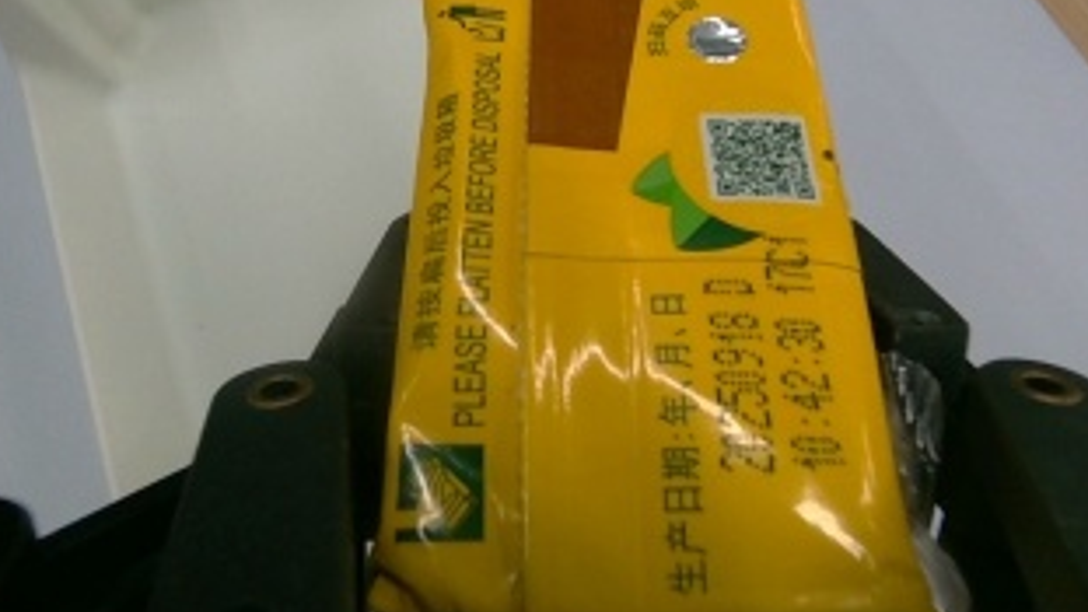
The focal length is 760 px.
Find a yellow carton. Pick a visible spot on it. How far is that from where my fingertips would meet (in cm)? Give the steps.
Where the fingertips would meet: at (635, 281), depth ≈ 11.2 cm
Yellow carton: at (641, 466), depth ≈ 6.8 cm
Forward = object depth - fingertip depth = 6.8 - 11.2 = -4.4 cm
Right of the fingertips ≈ -0.3 cm
Down from the fingertips ≈ 1.4 cm
Distance = √(forward² + right² + down²) = √((-4.4)² + (-0.3)² + 1.4²) = 4.6 cm
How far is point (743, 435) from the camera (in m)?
0.069
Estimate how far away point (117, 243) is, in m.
0.273
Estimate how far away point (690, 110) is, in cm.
8.5
